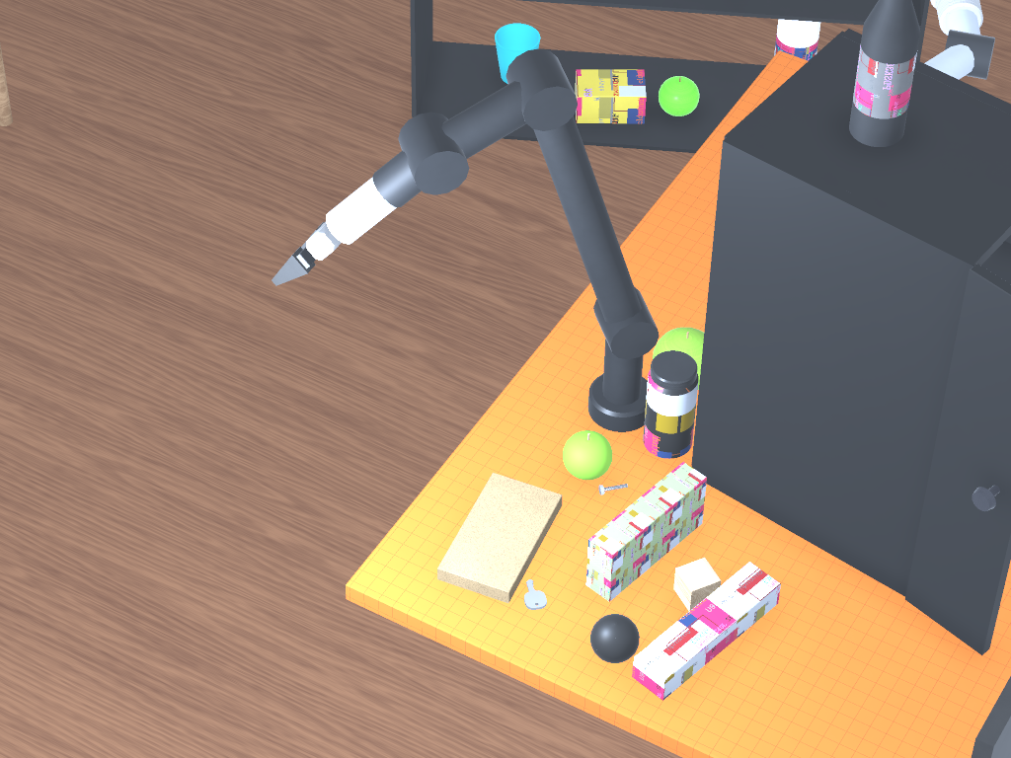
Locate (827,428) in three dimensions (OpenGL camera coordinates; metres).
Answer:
(0.370, -0.057, -2.989)

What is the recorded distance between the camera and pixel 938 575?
299.7cm

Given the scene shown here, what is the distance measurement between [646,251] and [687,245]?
0.058 m

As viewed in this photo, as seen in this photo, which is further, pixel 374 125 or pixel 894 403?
pixel 374 125

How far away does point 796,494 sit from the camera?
10.162 feet

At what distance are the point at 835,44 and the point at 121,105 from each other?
2.128m

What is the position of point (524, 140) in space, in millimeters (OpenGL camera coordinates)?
(35, 432, -4716)

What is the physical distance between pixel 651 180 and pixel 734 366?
1649mm

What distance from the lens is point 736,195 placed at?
112.50 inches

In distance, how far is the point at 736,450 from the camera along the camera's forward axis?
3.122m

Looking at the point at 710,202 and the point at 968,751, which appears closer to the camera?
the point at 968,751

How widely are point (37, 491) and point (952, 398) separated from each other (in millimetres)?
1791

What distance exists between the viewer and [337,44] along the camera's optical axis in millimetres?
4900

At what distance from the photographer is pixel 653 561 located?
3.099 meters

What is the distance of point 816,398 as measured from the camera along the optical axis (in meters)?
2.969

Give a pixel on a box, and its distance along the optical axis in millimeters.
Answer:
(500,537), 3105 millimeters

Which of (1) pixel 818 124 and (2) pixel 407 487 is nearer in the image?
(1) pixel 818 124

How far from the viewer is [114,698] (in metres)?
3.831
